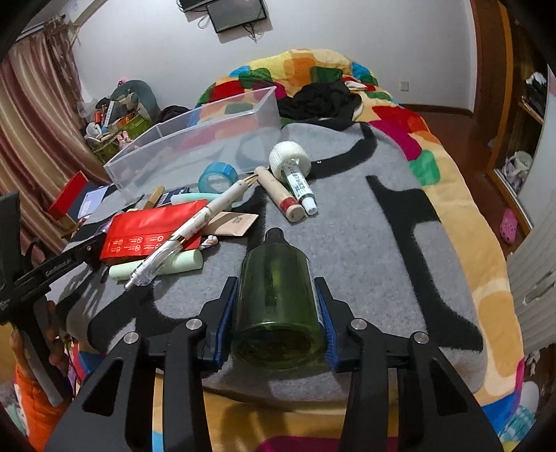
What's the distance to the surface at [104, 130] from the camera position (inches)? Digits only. 51.4
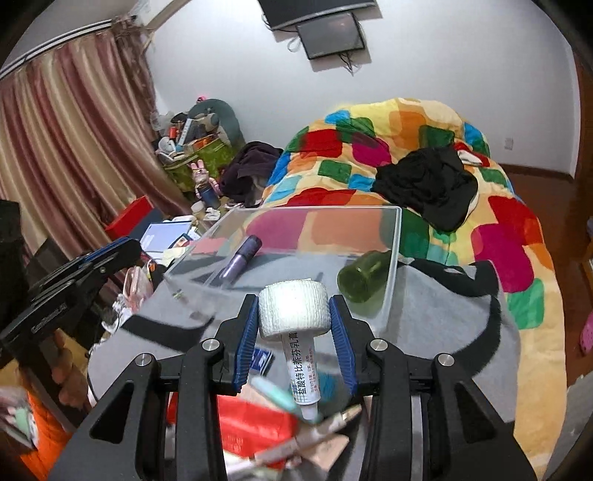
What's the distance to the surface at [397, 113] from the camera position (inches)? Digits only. 25.2
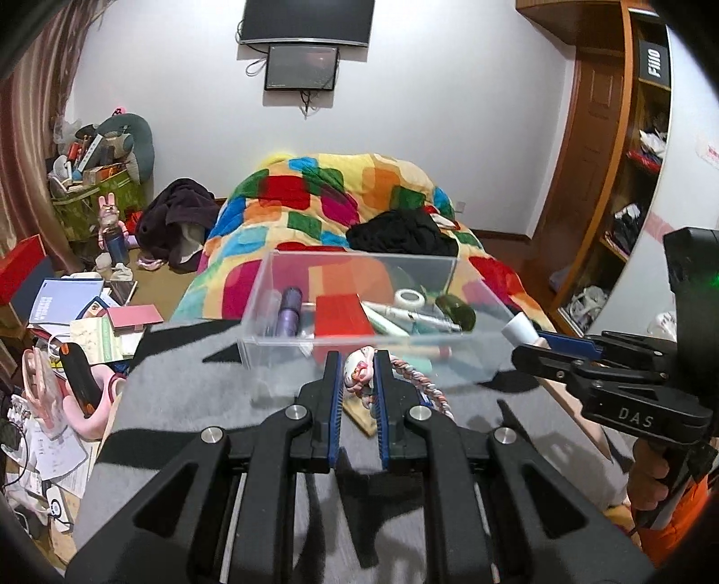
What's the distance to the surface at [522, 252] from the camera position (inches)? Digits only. 83.8
